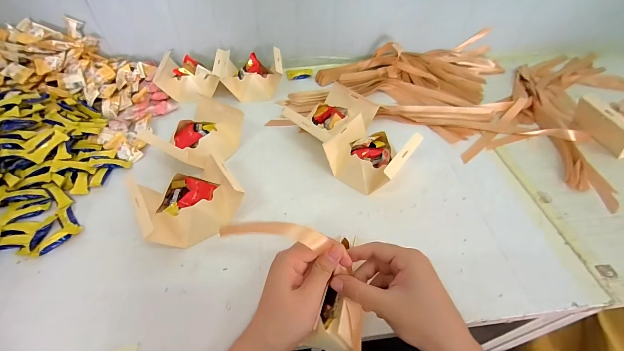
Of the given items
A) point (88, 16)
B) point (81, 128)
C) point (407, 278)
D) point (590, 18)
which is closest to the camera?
point (407, 278)

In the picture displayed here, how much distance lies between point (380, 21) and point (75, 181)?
2.571 feet

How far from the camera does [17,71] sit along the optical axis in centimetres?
65.4

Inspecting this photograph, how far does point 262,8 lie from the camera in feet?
2.355

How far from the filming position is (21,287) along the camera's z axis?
15.95 inches

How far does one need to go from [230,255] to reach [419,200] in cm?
33.3

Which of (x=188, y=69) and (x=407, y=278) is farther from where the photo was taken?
(x=188, y=69)

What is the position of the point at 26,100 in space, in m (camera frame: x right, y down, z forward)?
(-0.585, -0.153, 0.602)

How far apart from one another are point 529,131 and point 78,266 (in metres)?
0.872

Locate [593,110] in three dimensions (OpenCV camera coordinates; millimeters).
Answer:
(568, -130, 592)

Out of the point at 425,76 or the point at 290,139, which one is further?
the point at 425,76

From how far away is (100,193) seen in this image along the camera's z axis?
1.719 feet

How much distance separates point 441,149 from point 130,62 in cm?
75.2

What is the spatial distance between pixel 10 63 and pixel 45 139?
287 millimetres

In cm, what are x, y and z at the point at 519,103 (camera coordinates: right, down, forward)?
(46.7, -16.3, 66.3)

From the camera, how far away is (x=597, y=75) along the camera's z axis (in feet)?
2.582

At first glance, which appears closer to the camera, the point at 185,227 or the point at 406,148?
the point at 185,227

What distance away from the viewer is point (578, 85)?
0.744m

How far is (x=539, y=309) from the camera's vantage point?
15.87 inches

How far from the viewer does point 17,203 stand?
49.4cm

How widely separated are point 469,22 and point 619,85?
0.387m

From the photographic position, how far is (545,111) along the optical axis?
0.682 m

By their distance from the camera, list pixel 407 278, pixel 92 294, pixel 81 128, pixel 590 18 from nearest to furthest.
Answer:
pixel 407 278, pixel 92 294, pixel 81 128, pixel 590 18
